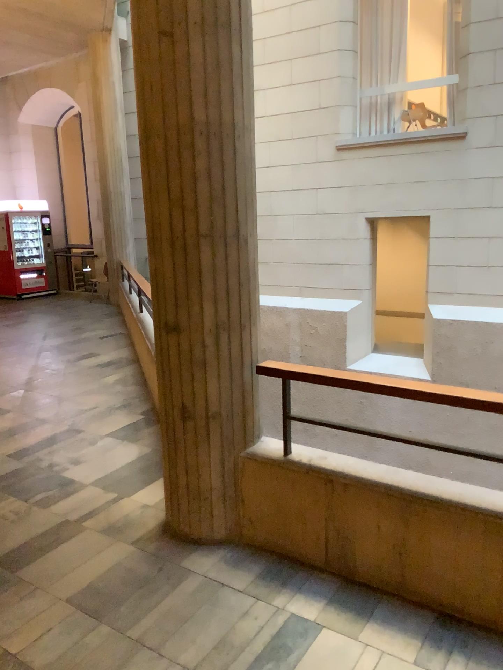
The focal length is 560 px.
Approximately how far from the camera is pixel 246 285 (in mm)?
2639

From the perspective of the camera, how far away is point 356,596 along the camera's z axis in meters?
2.37

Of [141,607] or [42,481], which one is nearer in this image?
[141,607]

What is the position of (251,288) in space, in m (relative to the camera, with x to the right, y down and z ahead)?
(0.01, -0.19, 2.69)

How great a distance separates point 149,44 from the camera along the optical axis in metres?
2.37

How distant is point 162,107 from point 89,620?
217cm

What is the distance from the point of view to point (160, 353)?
2.60 meters

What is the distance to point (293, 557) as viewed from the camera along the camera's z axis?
2.64m

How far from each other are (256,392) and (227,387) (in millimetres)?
224

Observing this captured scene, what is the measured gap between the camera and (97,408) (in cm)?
476

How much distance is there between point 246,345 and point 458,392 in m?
1.00

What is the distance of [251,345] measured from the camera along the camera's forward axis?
2.74 metres

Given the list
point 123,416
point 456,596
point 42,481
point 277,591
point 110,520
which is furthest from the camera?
point 123,416

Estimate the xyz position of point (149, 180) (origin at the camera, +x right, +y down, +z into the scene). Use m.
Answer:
(-0.45, -0.66, 2.50)

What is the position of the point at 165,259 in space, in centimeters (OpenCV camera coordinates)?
(-39, -31, 251)

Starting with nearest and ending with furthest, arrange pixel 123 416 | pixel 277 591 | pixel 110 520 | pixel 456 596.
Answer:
pixel 456 596, pixel 277 591, pixel 110 520, pixel 123 416

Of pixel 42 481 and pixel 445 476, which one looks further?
pixel 42 481

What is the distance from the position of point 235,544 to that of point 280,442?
0.56 m

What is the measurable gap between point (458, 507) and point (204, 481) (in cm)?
119

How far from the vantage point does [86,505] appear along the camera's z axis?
3191 millimetres

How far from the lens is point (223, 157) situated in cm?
243

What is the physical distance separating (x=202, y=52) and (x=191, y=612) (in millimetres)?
2339
